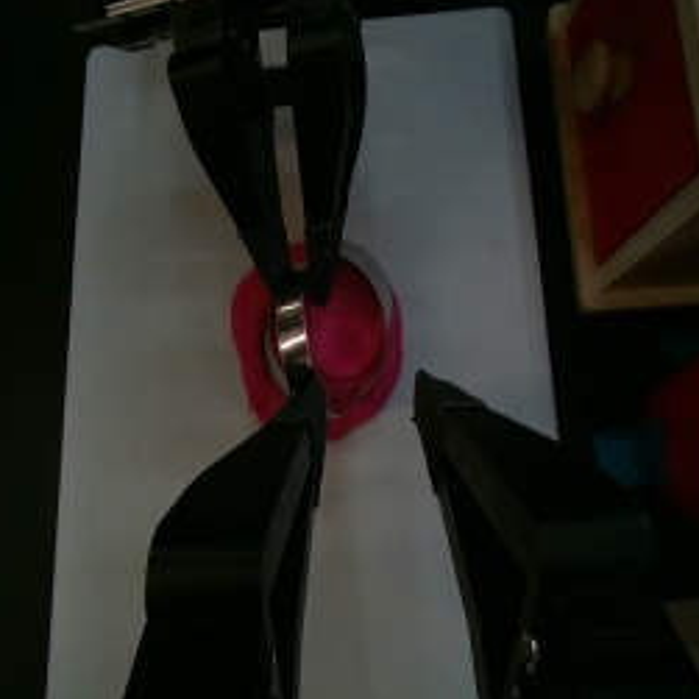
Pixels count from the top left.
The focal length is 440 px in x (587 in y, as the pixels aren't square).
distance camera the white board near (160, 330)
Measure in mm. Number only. 242
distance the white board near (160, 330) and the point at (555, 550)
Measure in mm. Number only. 224
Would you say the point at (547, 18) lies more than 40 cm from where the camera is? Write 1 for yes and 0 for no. 0
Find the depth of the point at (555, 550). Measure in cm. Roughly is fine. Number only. 7
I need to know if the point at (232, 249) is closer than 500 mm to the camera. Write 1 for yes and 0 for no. 1
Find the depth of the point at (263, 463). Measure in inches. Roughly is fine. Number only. 4
